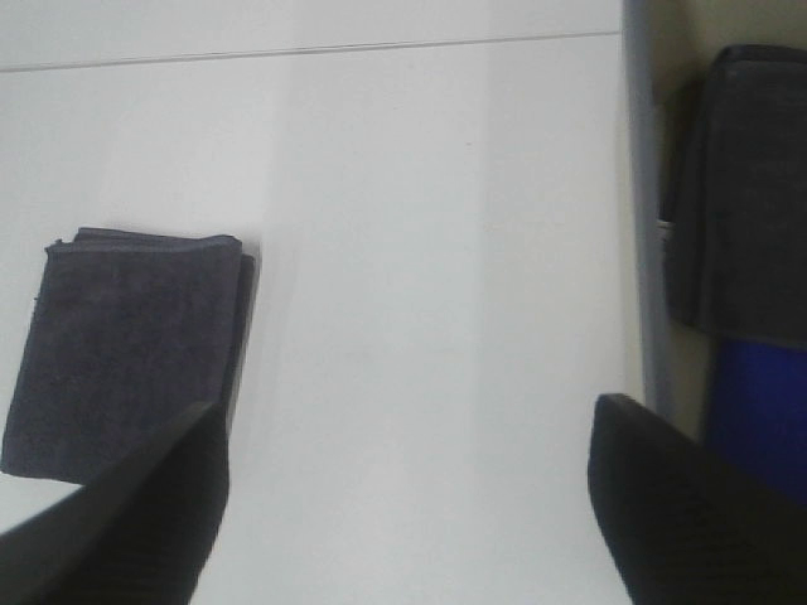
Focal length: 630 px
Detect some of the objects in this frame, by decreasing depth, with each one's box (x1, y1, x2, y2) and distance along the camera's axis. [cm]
dark gray folded cloth: [0, 229, 252, 483]; 43.8 cm
dark gray folded cloth: [666, 45, 807, 345]; 35.5 cm
blue folded cloth: [705, 339, 807, 507]; 34.3 cm

